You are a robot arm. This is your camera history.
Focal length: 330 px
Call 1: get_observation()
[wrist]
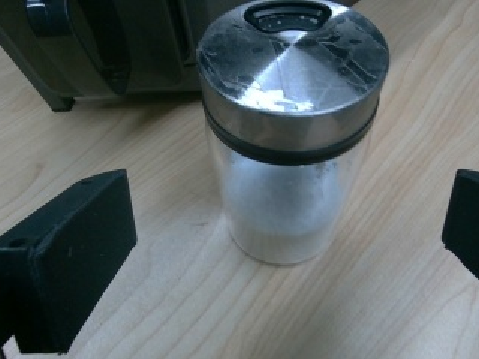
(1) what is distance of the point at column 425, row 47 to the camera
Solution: 26.5 cm.
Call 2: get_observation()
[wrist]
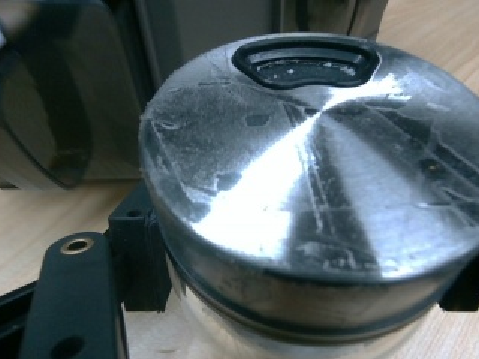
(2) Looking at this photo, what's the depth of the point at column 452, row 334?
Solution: 13.2 cm.
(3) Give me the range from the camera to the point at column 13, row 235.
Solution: 18.3 cm.
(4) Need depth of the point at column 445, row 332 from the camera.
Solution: 13.2 cm.
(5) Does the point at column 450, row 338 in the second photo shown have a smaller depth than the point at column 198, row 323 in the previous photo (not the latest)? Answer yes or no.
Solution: Yes.
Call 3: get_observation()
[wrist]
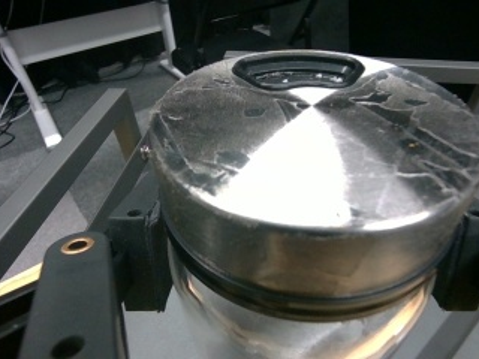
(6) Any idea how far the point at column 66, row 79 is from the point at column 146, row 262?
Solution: 245.1 cm.
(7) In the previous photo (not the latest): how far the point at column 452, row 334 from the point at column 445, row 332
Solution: 0.4 cm.
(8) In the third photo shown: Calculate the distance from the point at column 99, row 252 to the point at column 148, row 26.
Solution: 228.9 cm.
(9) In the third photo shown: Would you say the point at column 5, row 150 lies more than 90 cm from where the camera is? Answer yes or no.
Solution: Yes.
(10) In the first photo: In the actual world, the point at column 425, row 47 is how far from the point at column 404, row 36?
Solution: 2.1 cm.
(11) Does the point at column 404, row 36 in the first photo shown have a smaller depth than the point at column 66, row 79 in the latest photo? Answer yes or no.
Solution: Yes.
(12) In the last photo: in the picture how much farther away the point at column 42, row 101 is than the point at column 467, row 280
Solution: 192.6 cm.
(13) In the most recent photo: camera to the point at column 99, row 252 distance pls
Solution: 7.0 cm.
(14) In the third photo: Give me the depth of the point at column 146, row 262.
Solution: 7.9 cm.
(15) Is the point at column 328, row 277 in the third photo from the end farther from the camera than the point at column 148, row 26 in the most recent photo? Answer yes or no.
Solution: No.
